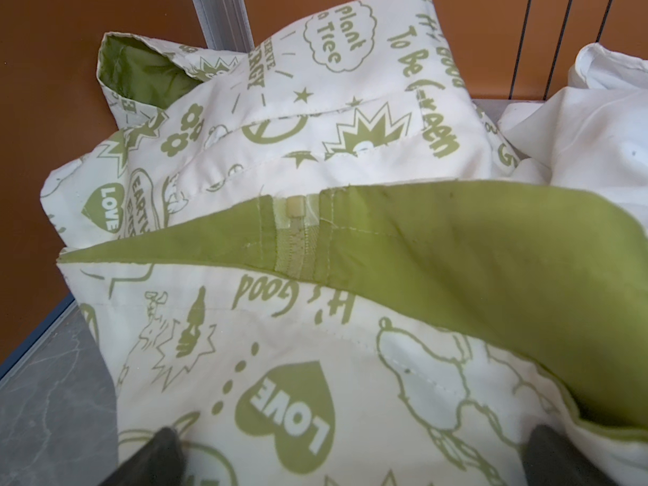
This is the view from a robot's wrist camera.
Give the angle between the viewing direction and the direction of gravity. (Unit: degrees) 46
